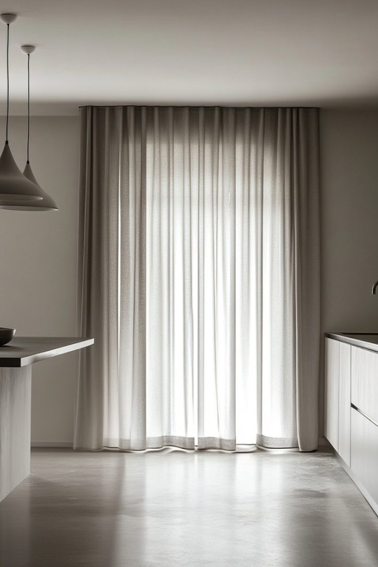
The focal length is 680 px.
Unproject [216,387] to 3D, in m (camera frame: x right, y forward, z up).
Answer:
(0.21, 5.26, -0.80)

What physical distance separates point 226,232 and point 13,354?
2.90 meters

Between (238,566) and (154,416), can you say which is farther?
(154,416)

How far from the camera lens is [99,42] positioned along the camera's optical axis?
3.93 m

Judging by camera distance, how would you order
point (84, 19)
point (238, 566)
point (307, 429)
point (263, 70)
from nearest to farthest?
point (238, 566) < point (84, 19) < point (263, 70) < point (307, 429)

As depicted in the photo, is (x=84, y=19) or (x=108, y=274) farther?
(x=108, y=274)

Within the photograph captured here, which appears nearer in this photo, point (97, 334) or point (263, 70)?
point (263, 70)

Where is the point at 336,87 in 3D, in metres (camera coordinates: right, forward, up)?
(1.04, 4.82, 1.38)

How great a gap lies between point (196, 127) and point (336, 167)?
1.16 meters

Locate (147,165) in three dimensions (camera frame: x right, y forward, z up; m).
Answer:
(-0.33, 5.40, 0.94)

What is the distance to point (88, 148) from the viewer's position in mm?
5325

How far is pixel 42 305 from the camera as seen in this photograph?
5.52m

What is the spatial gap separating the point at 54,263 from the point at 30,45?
197 centimetres

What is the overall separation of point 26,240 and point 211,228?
1511 millimetres

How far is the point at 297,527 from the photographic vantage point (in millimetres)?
3462

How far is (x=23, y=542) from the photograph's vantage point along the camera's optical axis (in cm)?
321

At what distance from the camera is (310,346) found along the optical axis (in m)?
5.30

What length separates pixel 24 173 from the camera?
12.4 feet

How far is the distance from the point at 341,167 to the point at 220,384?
198cm

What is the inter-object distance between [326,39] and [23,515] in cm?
312

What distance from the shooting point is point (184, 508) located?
378 cm

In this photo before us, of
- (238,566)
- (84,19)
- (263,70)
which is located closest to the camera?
(238,566)

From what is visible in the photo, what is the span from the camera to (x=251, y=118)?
540cm
